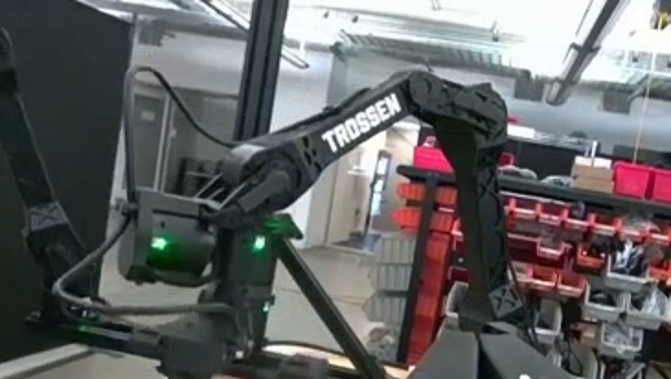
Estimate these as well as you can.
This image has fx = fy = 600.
> Which object lies further away from the lens, the spot at pixel (488, 269) or the spot at pixel (217, 240)?
the spot at pixel (488, 269)
> I'd like the distance from the camera to the spot at pixel (409, 78). (Unit: cm) Roughly is fine.
about 61 centimetres
> Okay, the spot at pixel (392, 348) versus the spot at pixel (467, 177): which one's closer to the camera?
the spot at pixel (467, 177)
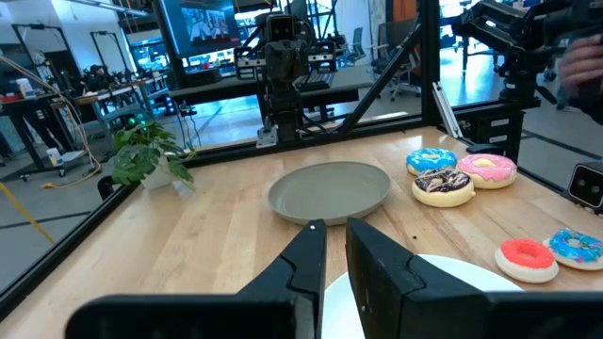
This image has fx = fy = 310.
> Which object lies further away from the lens, the spot at pixel (581, 192) or the spot at pixel (369, 260)?
the spot at pixel (581, 192)
> I'd like the distance from the camera to the spot at pixel (143, 301). (Unit: cm) Roughly is fine.
about 3 centimetres
> Okay, the spot at pixel (538, 156) versus the spot at pixel (174, 285): which one's closer to the camera?
the spot at pixel (174, 285)
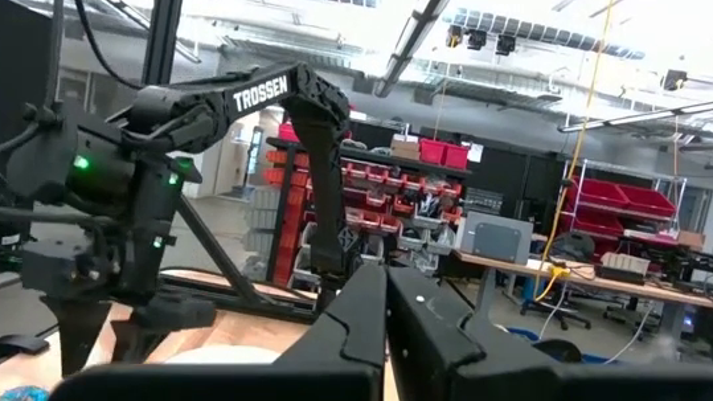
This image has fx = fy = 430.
> Which object lies further away from the lens, the spot at pixel (445, 322) or the spot at pixel (631, 68)?
the spot at pixel (631, 68)
> I'd like the distance from the camera to the spot at pixel (340, 180). (Unit: cm) Roughly is fine.
about 67 centimetres
> Okay, the spot at pixel (39, 396) versus the spot at pixel (110, 31): which one's closer to the camera?
the spot at pixel (39, 396)
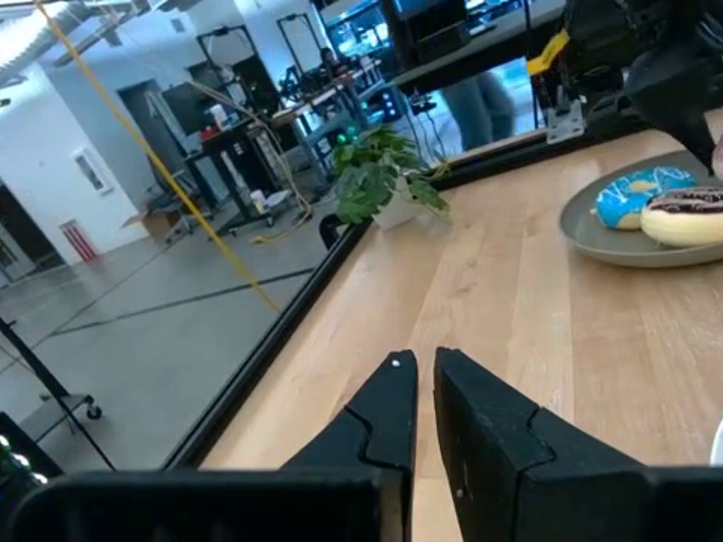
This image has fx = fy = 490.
> Which object lies further away from the lens, the spot at pixel (333, 425) or the spot at pixel (133, 330)?
the spot at pixel (133, 330)
> I'd like the distance from the camera to the spot at pixel (3, 62). (Unit: cm) Roughly is fine.
about 470 centimetres
> Okay, the spot at pixel (674, 176) versus the spot at pixel (17, 204): which one's closer to the camera?
the spot at pixel (674, 176)
